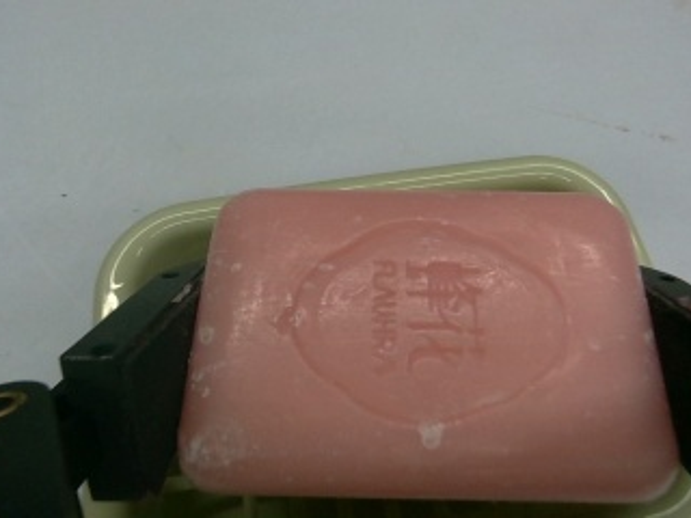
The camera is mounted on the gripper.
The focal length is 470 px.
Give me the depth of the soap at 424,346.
7.1 cm
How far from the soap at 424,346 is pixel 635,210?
11.0 cm
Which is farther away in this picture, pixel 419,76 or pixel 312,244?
Pixel 419,76
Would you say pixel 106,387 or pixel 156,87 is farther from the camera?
Pixel 156,87
